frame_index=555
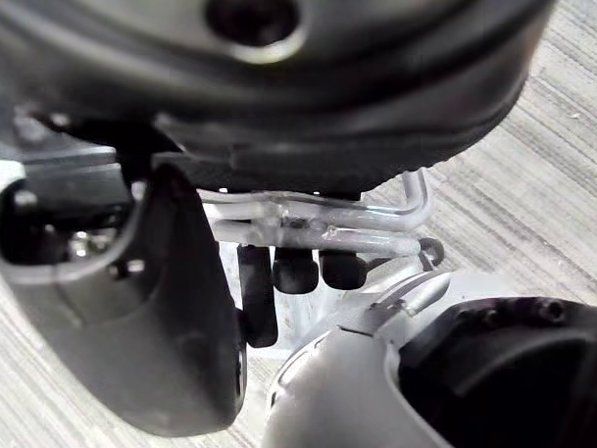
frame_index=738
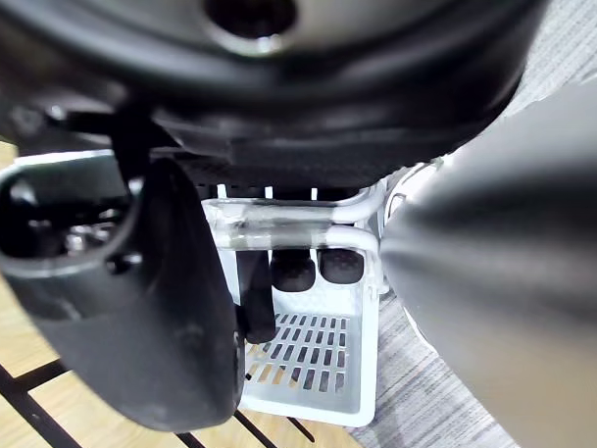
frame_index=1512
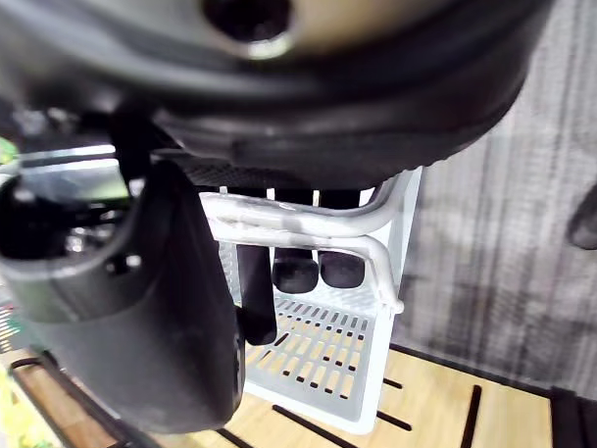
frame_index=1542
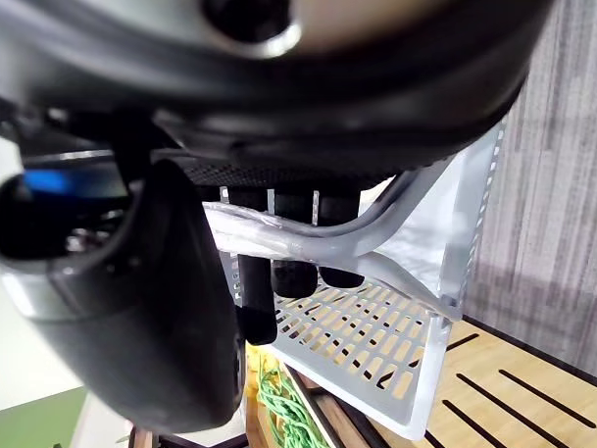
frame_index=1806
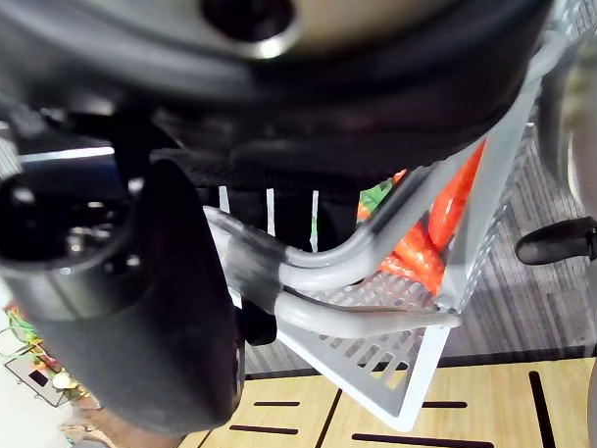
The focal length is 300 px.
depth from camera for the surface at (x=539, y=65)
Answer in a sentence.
From the viewpoint of this photo, the surface at (x=539, y=65) is 0.128 metres away.
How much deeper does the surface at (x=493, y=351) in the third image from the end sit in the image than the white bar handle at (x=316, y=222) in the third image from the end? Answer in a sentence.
The extra depth of the surface at (x=493, y=351) in the third image from the end over the white bar handle at (x=316, y=222) in the third image from the end is 0.564 metres.
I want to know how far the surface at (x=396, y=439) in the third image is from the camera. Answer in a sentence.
The picture puts the surface at (x=396, y=439) in the third image at a depth of 0.448 metres.
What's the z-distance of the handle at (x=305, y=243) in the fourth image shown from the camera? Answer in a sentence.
Looking through the camera, the handle at (x=305, y=243) in the fourth image shown is about 0.086 metres away.
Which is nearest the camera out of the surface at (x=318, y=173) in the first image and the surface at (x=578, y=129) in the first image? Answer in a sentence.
Of the surface at (x=318, y=173) in the first image and the surface at (x=578, y=129) in the first image, the lower depth value goes to the surface at (x=318, y=173) in the first image.
